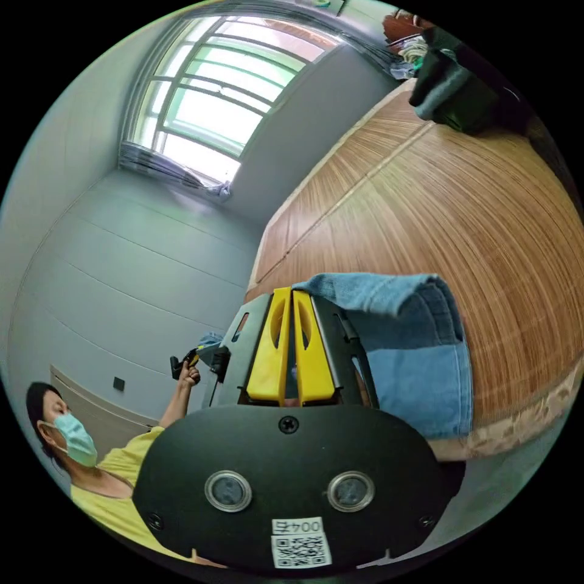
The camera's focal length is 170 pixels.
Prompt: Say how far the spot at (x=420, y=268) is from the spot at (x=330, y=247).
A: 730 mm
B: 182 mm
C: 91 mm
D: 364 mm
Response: D: 364 mm

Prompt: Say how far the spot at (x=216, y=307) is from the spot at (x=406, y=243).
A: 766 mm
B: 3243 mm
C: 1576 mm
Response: C: 1576 mm

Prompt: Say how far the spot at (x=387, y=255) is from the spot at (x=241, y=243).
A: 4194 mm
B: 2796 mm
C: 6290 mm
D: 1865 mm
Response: D: 1865 mm

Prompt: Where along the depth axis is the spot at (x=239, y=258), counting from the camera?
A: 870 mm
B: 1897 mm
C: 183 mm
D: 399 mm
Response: B: 1897 mm

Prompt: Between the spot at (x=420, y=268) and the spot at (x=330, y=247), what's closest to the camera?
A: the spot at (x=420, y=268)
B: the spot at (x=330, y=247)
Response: A: the spot at (x=420, y=268)

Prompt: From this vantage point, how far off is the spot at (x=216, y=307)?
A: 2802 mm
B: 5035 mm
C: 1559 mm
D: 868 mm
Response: C: 1559 mm

